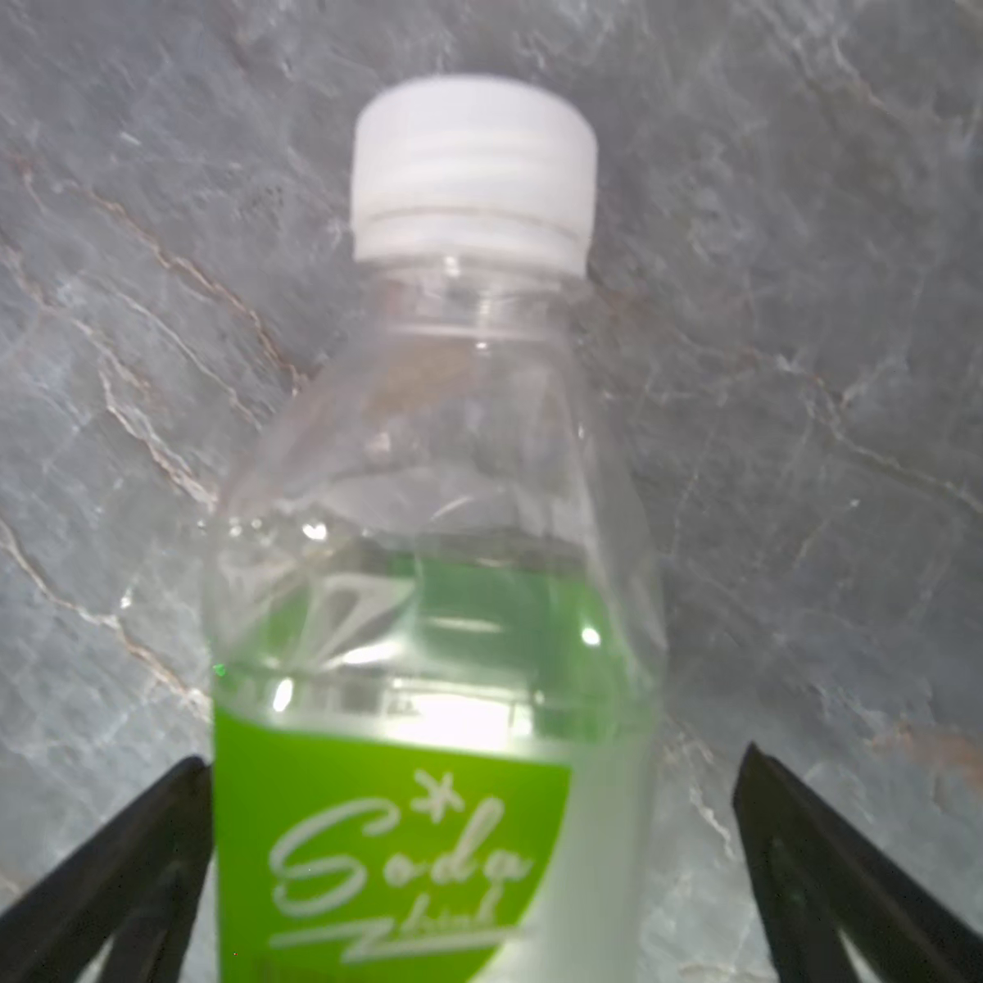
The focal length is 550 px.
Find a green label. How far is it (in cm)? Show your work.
Pixel: (382, 848)
Opposite edges: (218, 844), (532, 898)
Apparent size = √((532 − 218)² + (898 − 844)²) = 319 px
Real size ≈ 3.6 cm
Depth = focal length × real size / apparent size = 550 × 3.6 / 319 = 6.2 cm
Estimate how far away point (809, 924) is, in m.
0.078
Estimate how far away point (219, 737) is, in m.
0.064
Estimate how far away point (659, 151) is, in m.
0.101
